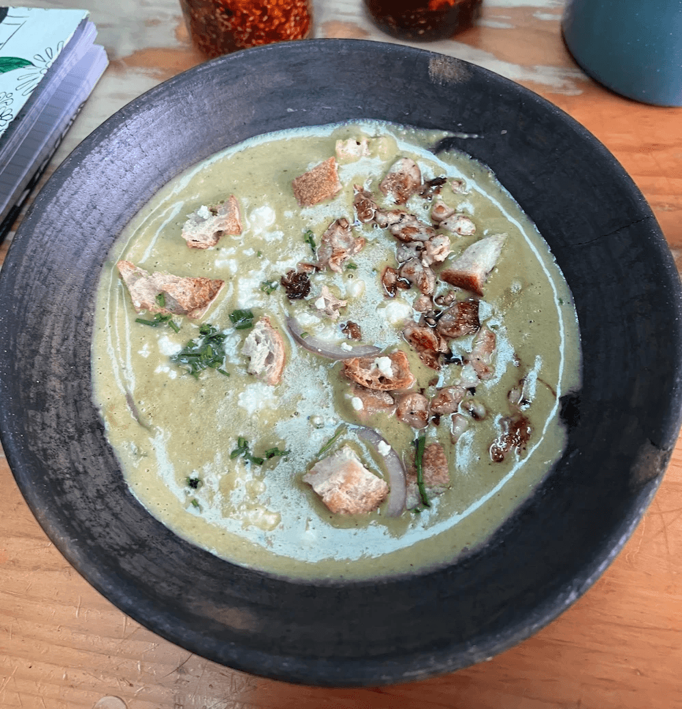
Ignore everything else; how wide is the sliced red onion at column 327, row 345?
roughly 0.5 cm
To pick up the onion ring slice at column 391, row 470, how wide is it across?
I'd estimate 0.6 cm.
How long would the green herb garnish at column 420, row 470 be if I held it up to a ruler?
I'd put the green herb garnish at column 420, row 470 at 2.4 cm.
